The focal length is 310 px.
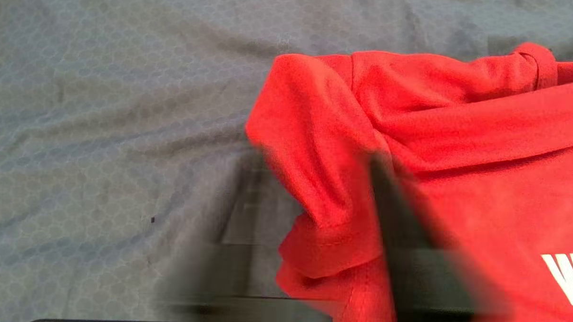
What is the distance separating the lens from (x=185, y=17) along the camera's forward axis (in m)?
0.21

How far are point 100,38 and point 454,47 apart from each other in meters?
0.23

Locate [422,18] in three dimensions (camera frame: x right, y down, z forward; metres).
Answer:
(0.092, -0.097, 0.207)

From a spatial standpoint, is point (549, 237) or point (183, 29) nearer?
point (549, 237)

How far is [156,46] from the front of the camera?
19.9cm

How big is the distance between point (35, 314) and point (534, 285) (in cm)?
24.6

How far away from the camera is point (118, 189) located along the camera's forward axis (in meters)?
0.17

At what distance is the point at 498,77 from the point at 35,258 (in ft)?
0.86

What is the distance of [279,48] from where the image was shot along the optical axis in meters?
0.20

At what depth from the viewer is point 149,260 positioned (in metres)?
0.16

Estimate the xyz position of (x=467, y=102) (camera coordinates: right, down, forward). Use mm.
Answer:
(100, -32, 168)

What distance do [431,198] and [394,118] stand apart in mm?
46

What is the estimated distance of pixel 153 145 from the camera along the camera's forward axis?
0.588 feet

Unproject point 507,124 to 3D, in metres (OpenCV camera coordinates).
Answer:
(0.117, -0.020, 0.160)

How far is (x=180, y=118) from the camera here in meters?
0.18

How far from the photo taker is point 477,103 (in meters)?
0.16

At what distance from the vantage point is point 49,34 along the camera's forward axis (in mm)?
202

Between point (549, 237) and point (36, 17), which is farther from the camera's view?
point (36, 17)

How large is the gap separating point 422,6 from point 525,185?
137 mm

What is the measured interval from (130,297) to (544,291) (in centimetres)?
20.7
